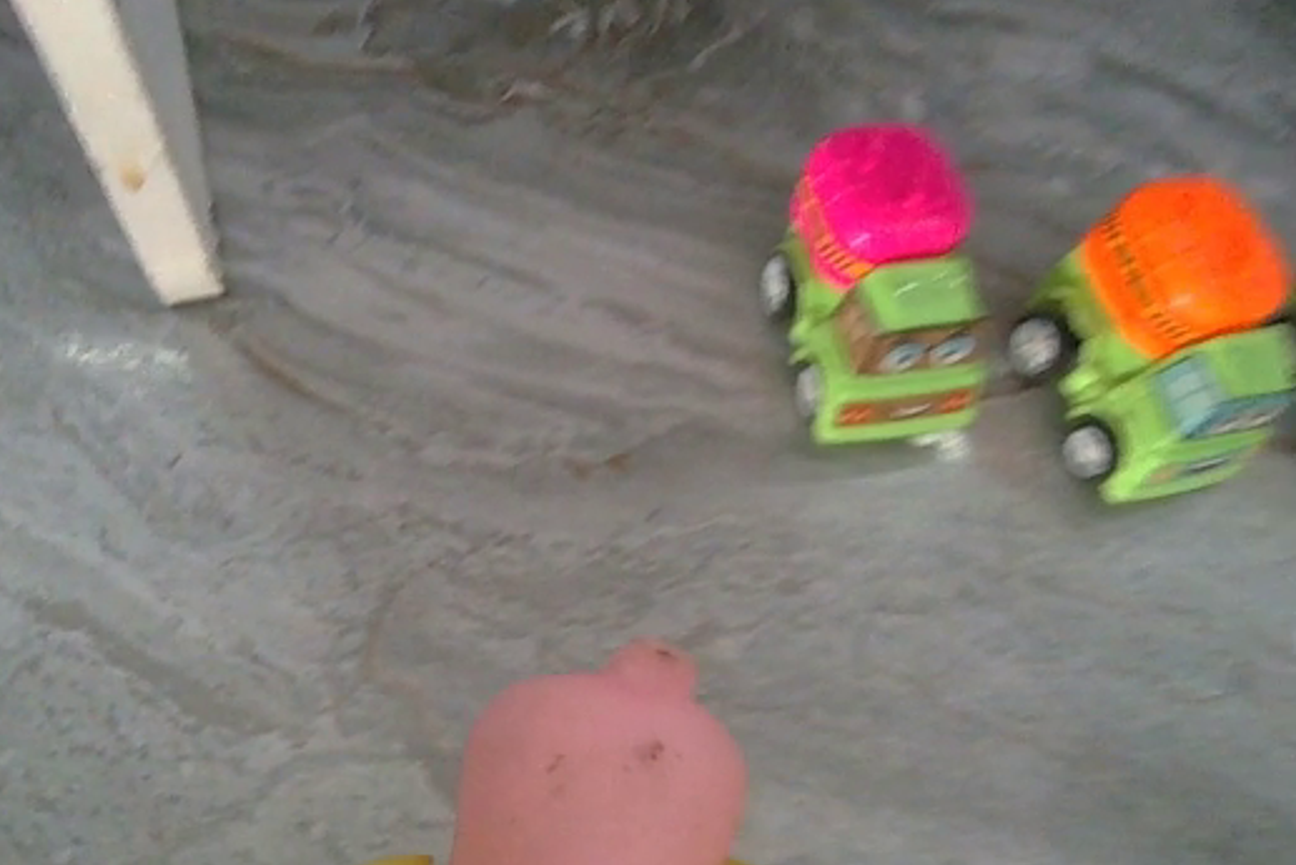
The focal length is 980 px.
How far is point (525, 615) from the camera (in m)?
0.168
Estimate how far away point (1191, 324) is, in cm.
16.1
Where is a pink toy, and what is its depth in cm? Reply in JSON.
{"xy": [605, 786], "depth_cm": 7.6}
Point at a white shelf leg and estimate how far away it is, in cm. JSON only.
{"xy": [114, 58], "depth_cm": 13.3}
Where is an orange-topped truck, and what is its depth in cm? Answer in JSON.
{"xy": [1161, 339], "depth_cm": 16.6}
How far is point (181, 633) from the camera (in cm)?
16.3
